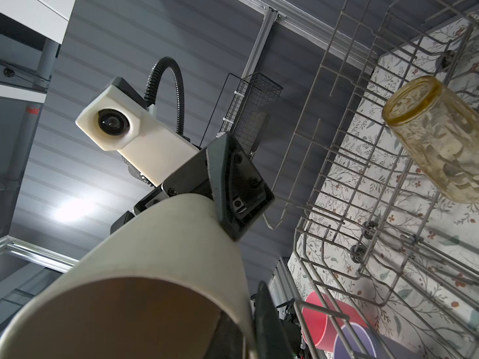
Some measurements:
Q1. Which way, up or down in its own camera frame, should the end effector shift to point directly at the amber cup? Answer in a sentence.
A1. Go up.

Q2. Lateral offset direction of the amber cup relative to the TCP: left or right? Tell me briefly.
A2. Right, as far as I can tell.

